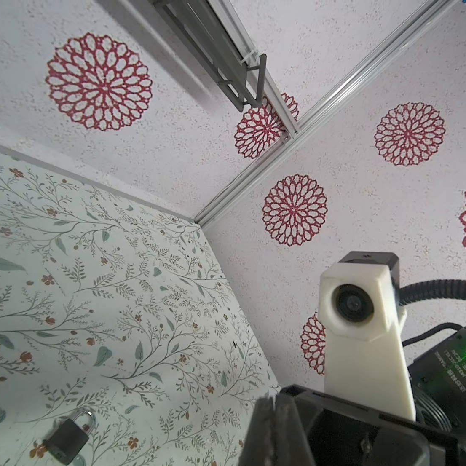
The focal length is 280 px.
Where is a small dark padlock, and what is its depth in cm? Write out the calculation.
Position in the image: (68, 437)
Edges: (61, 423), (84, 445)
Size in pixels = √((84 - 61)² + (445 - 423)²) = 32 px
Actual size ≈ 3.3 cm
Depth = focal length · actual size / size in pixels = 280 · 3.3 / 32 = 28.9 cm
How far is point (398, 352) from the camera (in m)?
0.144
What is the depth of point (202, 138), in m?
0.722
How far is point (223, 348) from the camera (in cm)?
63.8
